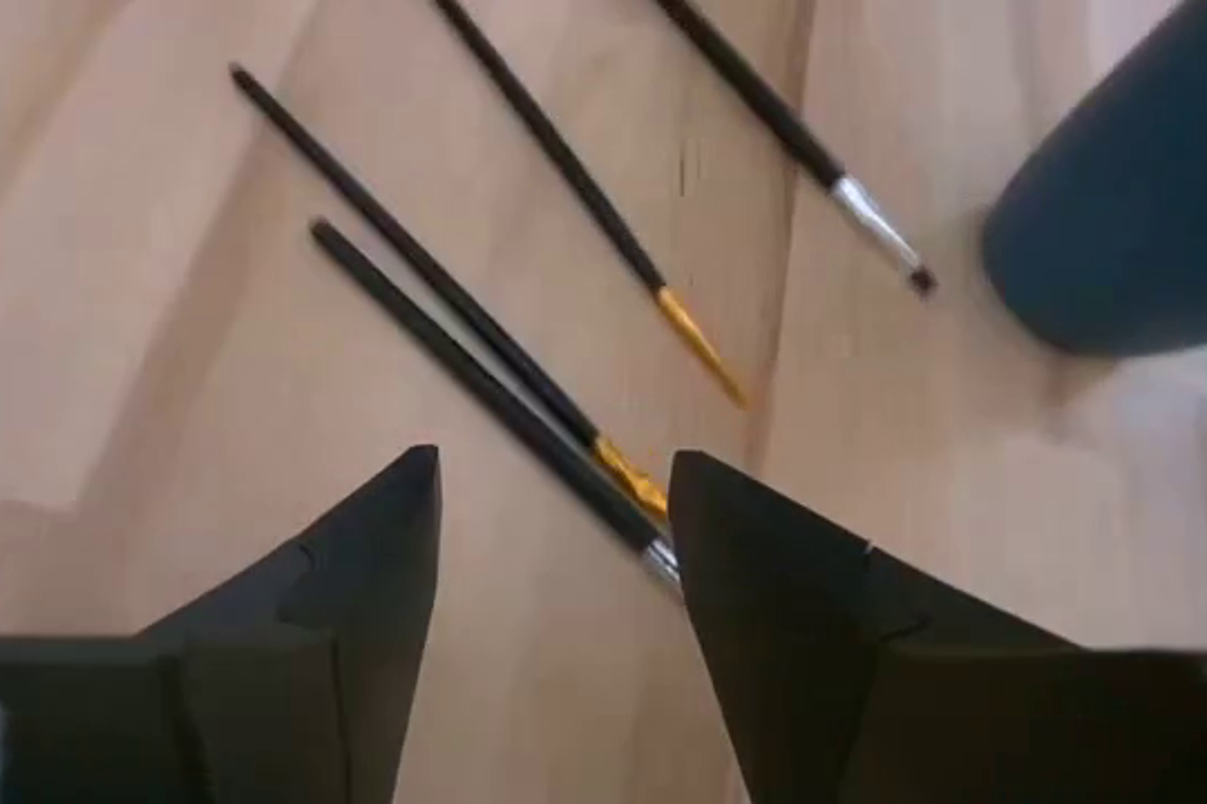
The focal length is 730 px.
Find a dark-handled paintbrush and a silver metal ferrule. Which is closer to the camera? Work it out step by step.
Dark-handled paintbrush: pixel (611, 505), depth ≈ 15.5 cm
Silver metal ferrule: pixel (850, 193), depth ≈ 19.5 cm
Comparison: 15.5 < 19.5
Closer: dark-handled paintbrush
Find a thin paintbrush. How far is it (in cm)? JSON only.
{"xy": [557, 148], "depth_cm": 18.7}
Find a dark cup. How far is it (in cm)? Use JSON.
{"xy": [1103, 224], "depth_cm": 16.4}
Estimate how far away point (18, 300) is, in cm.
15.7
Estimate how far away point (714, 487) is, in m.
0.091
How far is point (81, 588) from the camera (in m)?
0.139
